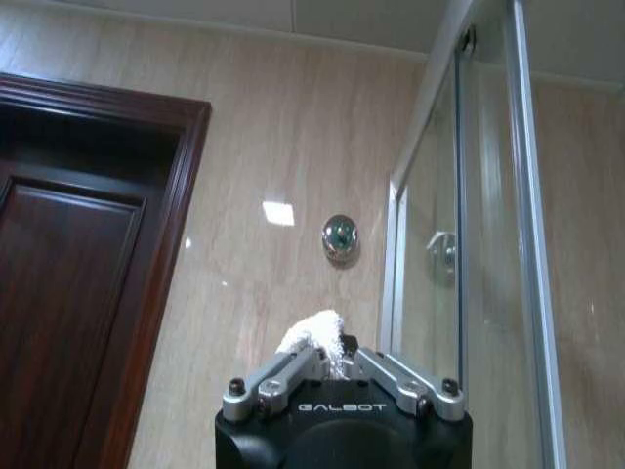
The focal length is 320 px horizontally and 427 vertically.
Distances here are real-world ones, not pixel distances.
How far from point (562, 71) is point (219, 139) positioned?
916mm

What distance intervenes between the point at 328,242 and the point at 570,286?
57.5 centimetres

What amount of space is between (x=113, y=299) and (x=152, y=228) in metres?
0.177

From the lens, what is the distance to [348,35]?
3.002 ft

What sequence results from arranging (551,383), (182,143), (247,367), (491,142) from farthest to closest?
1. (182,143)
2. (247,367)
3. (491,142)
4. (551,383)

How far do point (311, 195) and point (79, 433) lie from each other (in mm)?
724

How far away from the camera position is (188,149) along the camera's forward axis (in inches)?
33.41

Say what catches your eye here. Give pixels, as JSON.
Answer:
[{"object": "towel", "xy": [314, 330]}]

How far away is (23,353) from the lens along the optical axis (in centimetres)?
83.8

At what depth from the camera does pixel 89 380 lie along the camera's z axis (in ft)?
2.670

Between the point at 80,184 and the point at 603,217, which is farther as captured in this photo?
the point at 80,184

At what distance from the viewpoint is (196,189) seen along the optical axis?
2.734 feet

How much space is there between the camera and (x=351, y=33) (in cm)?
90.7

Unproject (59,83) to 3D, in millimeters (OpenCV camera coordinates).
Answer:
(-739, -341, 910)

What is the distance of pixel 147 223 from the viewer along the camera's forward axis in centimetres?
92.0

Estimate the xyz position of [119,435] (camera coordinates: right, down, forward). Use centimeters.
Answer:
(-41.3, 30.7, 66.6)

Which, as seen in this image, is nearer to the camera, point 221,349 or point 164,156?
point 221,349

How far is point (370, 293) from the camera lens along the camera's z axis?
0.758 meters
